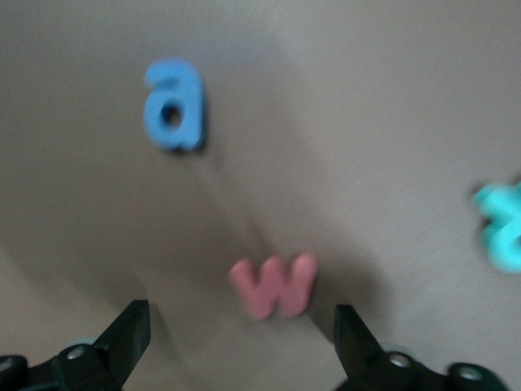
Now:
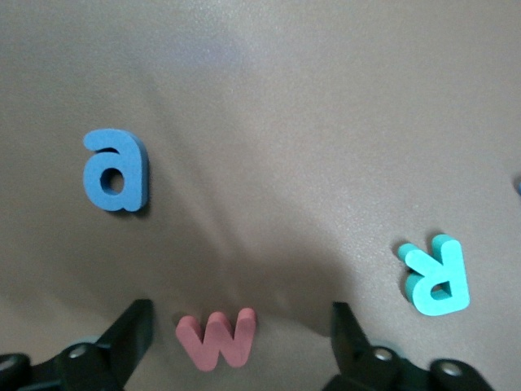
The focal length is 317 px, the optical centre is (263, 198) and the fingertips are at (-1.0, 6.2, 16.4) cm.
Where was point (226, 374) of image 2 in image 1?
[277, 327]
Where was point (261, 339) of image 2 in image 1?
[318, 293]
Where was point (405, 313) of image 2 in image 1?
[478, 271]
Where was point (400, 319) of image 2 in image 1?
[471, 279]
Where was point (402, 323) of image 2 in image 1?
[471, 285]
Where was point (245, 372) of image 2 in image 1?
[299, 325]
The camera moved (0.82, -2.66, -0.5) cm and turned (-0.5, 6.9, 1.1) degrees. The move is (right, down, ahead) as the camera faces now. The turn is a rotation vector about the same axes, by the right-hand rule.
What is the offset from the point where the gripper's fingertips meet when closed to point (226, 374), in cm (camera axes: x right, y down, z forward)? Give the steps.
Same point in image 1: (277, 327)
Lens distortion: small
With the camera's turn undone = (277, 327) rotated by (0.5, -6.9, -1.1) degrees = (241, 324)
Parallax in y = 324 − 374 = -50 px
Pixels from centre = 324 − 198 = 126 px
Depth = (focal length × move down − pixels from centre × move ahead) / parallax = (317 × (-2.66) − 126 × (-0.5)) / (-50) = (-843.22 − (-63)) / (-50) = -780.22 / (-50) = 15.6 cm
Right of the camera = (x − centre x) × depth / focal length = (226 − 263) × 15.6 / 317 = -1.8 cm
Down from the camera = (y − centre y) × depth / focal length = (374 − 198) × 15.6 / 317 = 8.7 cm
From the fingertips = (right, down, depth) − fingertips = (-1.8, 8.7, 15.6) − (-1.0, 6.2, 16.4) = (-0.8, 2.5, -0.8) cm
Between the fingers? no
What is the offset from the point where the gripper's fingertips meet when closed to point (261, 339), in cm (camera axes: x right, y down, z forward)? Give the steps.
Same point in image 1: (318, 293)
Lens distortion: small
With the camera's turn undone = (318, 293) rotated by (0.5, -6.9, -1.1) degrees = (281, 288)
Parallax in y = 288 − 339 = -51 px
Pixels from centre = 288 − 198 = 90 px
Depth = (focal length × move down − pixels from centre × move ahead) / parallax = (317 × (-2.66) − 90 × (-0.5)) / (-51) = (-843.22 − (-45)) / (-51) = -798.22 / (-51) = 15.7 cm
Right of the camera = (x − centre x) × depth / focal length = (261 − 263) × 15.7 / 317 = -0.1 cm
Down from the camera = (y − centre y) × depth / focal length = (339 − 198) × 15.7 / 317 = 7.0 cm
From the fingertips = (right, down, depth) − fingertips = (-0.1, 7.0, 15.7) − (-1.0, 6.2, 16.4) = (0.9, 0.8, -0.7) cm
Between the fingers? yes
